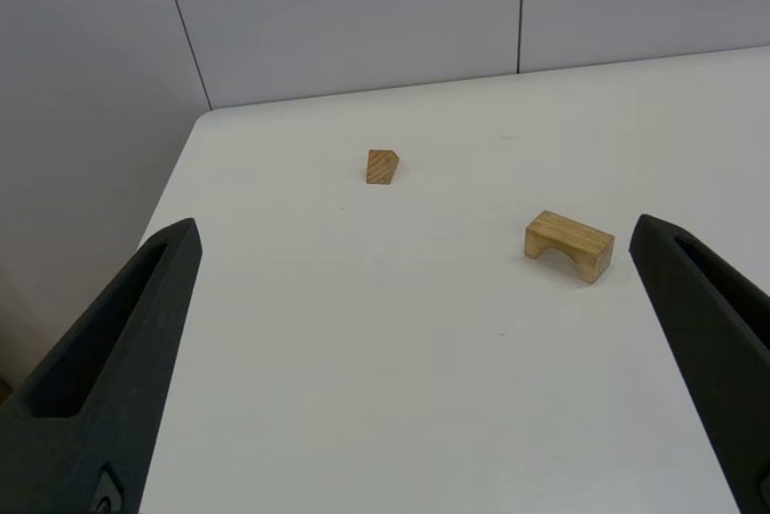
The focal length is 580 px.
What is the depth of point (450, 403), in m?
0.373
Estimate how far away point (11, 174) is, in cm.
80.0
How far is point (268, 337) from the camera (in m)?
0.433
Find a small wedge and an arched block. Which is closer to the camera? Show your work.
Small wedge: pixel (381, 165), depth ≈ 57.3 cm
Arched block: pixel (569, 245), depth ≈ 43.3 cm
Compare the depths: 43.3 < 57.3
Closer to the camera: arched block
